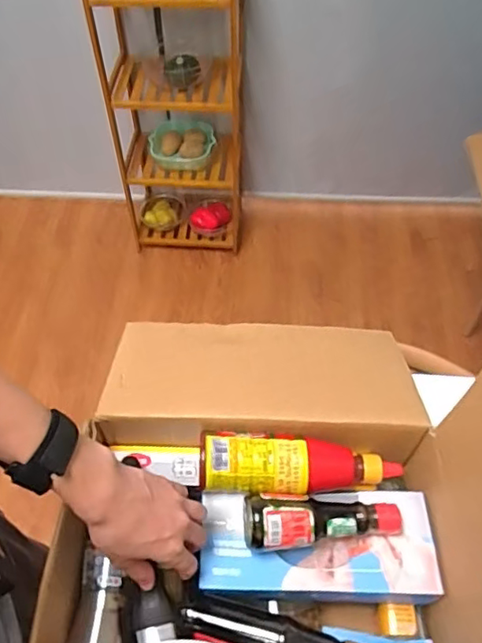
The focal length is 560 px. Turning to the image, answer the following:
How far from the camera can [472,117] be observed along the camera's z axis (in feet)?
6.486

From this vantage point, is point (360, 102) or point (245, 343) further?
point (360, 102)

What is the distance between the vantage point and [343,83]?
6.569ft

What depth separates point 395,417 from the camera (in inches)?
24.96

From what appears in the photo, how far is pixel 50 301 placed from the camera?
209.4 cm

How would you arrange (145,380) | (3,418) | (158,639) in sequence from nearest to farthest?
(3,418) < (158,639) < (145,380)

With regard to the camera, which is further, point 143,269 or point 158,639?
point 143,269

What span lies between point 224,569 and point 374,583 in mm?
152

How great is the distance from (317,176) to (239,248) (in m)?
0.442

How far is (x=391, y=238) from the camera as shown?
215.0 cm

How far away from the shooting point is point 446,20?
1.776 meters

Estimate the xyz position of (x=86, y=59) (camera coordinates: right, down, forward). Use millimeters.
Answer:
(-533, -899, 1829)

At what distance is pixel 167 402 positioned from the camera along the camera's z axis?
64.4cm

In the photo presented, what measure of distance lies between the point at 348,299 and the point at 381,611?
1.438 m

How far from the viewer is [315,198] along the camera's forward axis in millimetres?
2220

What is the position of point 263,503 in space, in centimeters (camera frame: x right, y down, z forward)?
(2.0, 18.4, 58.5)

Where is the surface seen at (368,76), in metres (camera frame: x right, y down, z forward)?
(0.440, -0.873, 1.974)

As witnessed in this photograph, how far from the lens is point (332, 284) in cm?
203.4

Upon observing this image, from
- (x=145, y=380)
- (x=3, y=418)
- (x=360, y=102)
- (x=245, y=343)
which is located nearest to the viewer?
(x=3, y=418)

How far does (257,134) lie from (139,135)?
20.95 inches

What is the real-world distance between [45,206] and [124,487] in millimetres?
1942

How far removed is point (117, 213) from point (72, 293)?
358 mm

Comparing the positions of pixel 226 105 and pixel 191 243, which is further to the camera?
pixel 191 243
